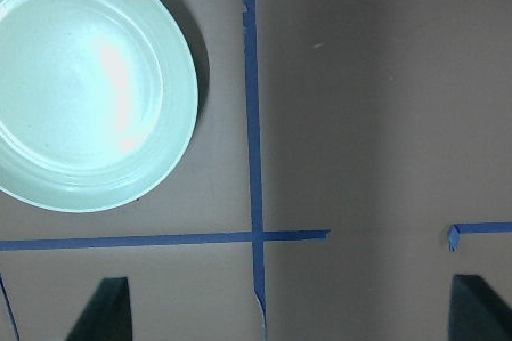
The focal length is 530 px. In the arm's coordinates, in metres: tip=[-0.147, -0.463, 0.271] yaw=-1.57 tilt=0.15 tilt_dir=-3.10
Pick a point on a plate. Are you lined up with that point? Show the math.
Plate: pixel (63, 75)
Where the gripper would land: (269, 86)
Error right in the image ≈ -0.157 m
Error up in the image ≈ 0.013 m
Image right, in the arm's axes = (cos(yaw), sin(yaw)) = (cos(-1.57), sin(-1.57)) = (0.001, -1.000)
Image up, in the arm's axes = (-sin(yaw), cos(yaw)) = (1.000, 0.001)
Move = error right · image right + error up · image up = -0.157 · (0.001, -1.000) + 0.013 · (1.000, 0.001) = (0.013, 0.157) m
New position = tip + move = (-0.147, -0.463) + (0.013, 0.157) = (-0.134, -0.306) m
Length of the move = √(0.013² + 0.157²) = 0.158 m
Lined up (within 0.02 m)? 0.158 ≥ 0.02, so no
